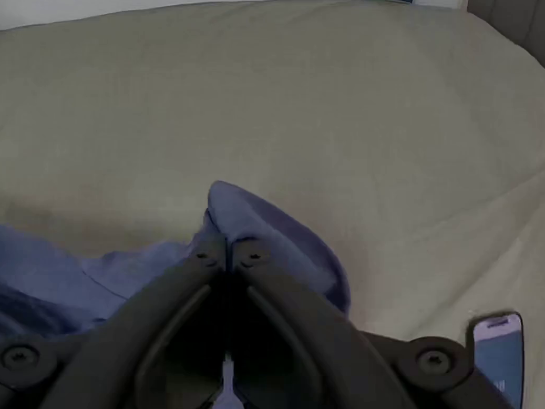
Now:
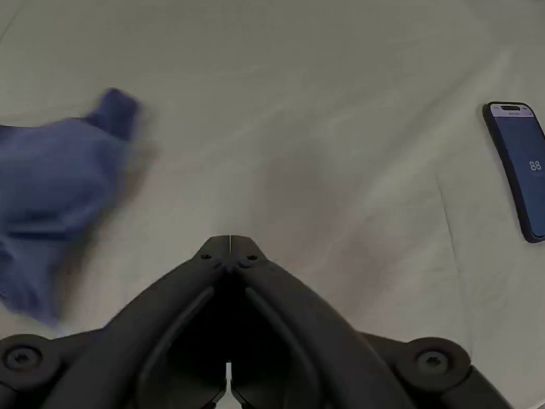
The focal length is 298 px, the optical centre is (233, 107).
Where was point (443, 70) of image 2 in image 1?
[438, 282]
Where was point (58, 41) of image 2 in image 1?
[44, 175]
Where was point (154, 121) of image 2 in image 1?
hidden
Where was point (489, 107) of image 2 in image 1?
[475, 324]
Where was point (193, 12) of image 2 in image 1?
[181, 173]
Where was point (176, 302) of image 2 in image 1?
on the gripper
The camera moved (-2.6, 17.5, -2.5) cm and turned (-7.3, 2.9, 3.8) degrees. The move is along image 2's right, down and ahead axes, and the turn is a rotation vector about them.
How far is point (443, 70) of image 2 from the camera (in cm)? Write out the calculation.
Same point in image 1: (438, 282)
Lens distortion: too large to triangulate
Depth ≈ 27.7 cm
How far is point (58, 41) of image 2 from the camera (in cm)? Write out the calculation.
Same point in image 1: (44, 175)
Lens distortion: too large to triangulate
Depth ≈ 40.3 cm
